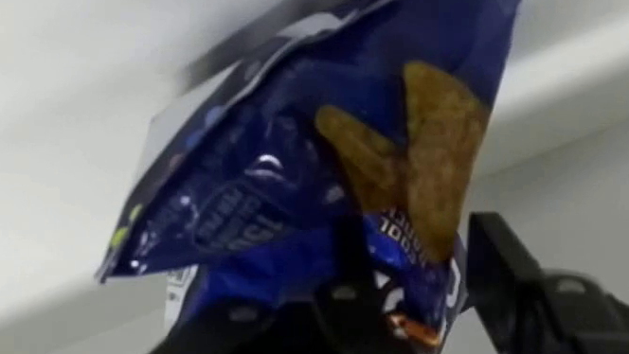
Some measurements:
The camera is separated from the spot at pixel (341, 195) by 150 millimetres.
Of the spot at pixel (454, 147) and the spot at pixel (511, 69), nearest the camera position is the spot at pixel (454, 147).
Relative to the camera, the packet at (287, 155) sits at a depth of 147 millimetres.
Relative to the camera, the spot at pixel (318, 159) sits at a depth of 149 millimetres.
